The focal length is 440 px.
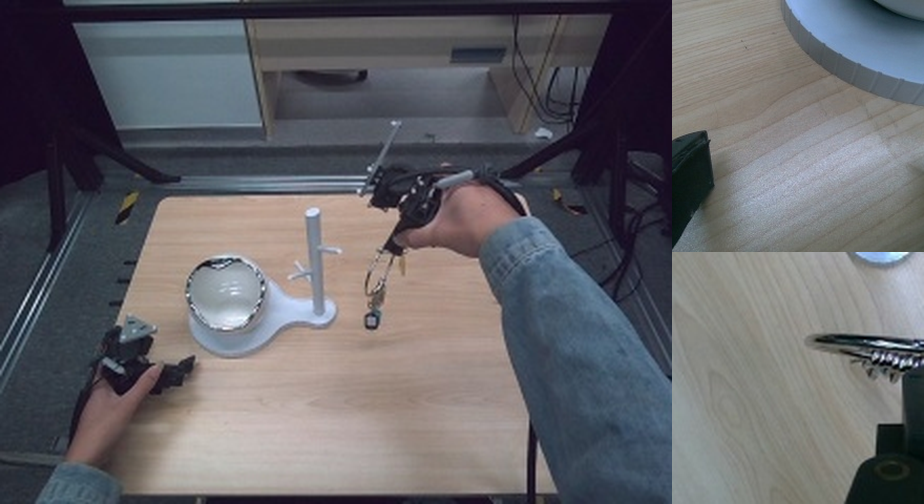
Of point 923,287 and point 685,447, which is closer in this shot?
point 923,287

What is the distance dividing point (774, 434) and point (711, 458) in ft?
0.164

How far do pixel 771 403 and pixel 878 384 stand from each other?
0.081 meters

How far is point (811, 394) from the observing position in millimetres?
332

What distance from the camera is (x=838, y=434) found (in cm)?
32.9

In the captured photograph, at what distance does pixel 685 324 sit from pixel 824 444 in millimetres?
135

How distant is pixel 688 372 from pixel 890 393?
0.149 m

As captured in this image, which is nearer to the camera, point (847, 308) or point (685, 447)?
point (847, 308)

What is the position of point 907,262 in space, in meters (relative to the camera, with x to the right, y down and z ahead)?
(0.081, -0.087, 0.317)

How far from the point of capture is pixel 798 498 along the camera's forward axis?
33.5 cm

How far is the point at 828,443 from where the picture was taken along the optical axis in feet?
1.083

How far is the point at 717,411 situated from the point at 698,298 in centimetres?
8.3

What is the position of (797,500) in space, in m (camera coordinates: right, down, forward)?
(0.001, 0.092, 0.335)

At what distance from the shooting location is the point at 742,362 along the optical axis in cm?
34.0

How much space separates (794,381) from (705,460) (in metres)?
0.088

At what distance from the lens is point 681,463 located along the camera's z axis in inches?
13.74

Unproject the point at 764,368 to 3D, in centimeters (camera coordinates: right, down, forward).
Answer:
(-2.2, -0.7, 33.7)

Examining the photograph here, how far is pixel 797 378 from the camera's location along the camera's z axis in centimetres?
33.3

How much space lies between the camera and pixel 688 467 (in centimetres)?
34.8

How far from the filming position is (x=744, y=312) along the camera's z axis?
0.339 meters
